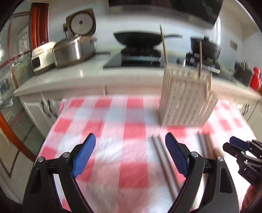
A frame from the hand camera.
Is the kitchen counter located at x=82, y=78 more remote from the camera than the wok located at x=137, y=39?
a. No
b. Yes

a

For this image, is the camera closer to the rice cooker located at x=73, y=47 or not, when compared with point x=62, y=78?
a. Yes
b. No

b

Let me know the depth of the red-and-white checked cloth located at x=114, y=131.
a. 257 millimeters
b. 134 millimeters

a

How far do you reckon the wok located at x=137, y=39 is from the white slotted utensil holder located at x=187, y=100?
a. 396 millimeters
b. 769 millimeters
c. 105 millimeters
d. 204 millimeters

a

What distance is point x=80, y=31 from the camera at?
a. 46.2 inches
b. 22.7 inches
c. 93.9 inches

b

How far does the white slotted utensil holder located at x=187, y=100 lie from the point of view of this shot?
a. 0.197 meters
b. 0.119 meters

a

